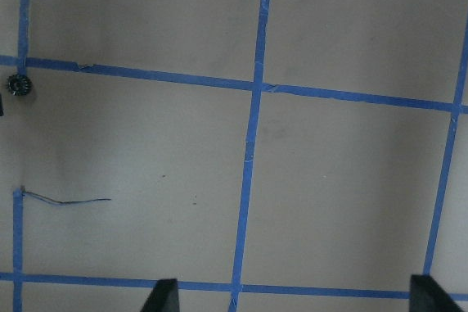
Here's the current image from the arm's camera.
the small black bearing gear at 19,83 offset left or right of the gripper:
left 26.7 centimetres
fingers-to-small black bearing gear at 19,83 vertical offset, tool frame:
up 9.9 centimetres
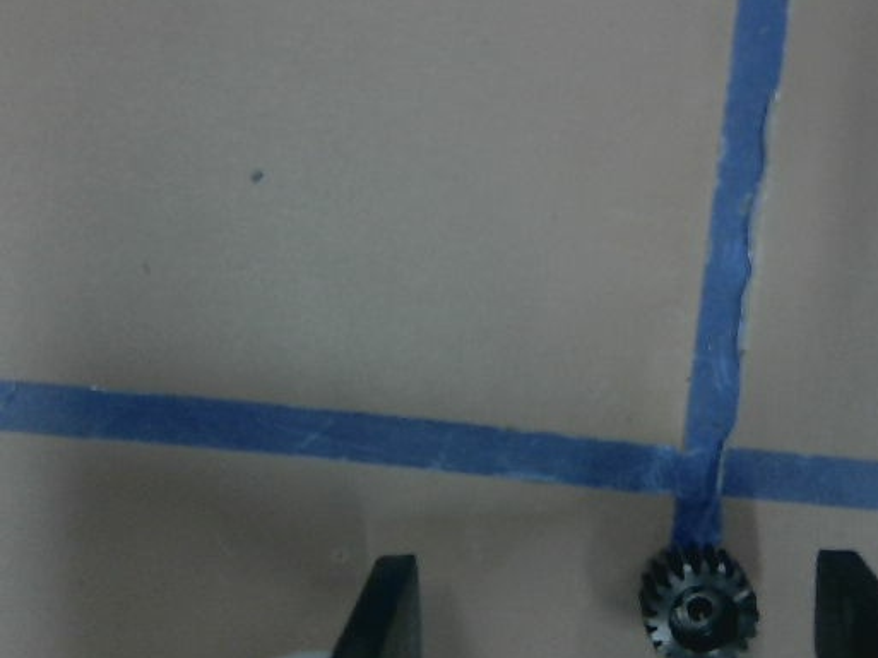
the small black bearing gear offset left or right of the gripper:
right 1.6 centimetres
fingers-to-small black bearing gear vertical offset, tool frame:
down 0.1 centimetres
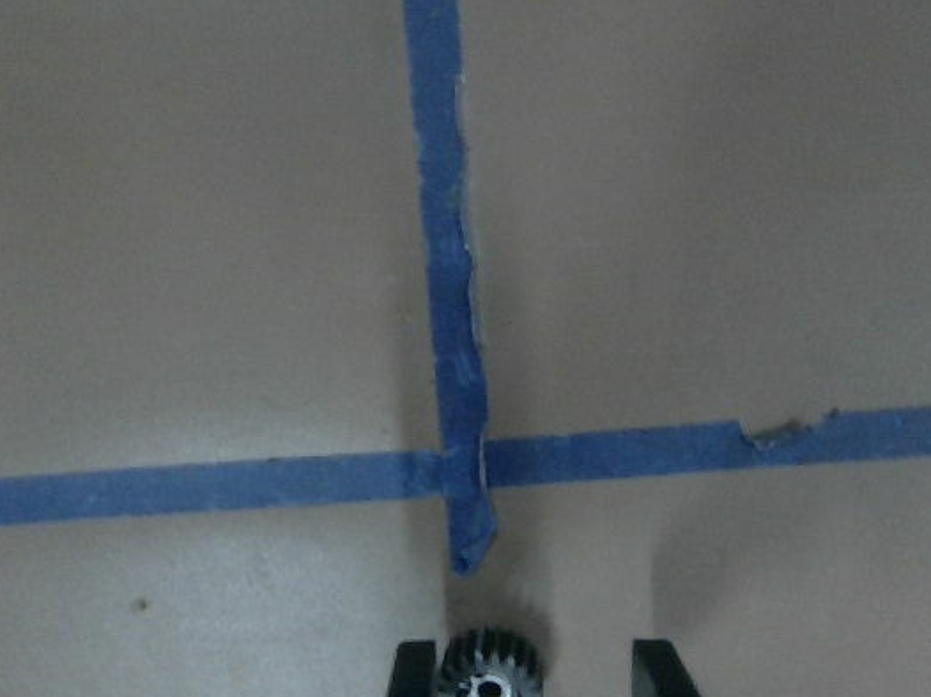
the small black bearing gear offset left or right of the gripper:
left 0.8 centimetres
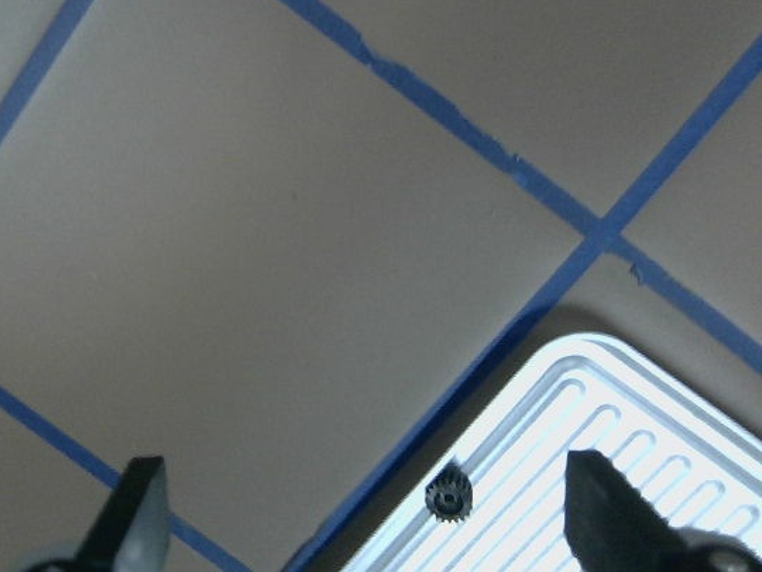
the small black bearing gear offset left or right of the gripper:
right 4.9 centimetres
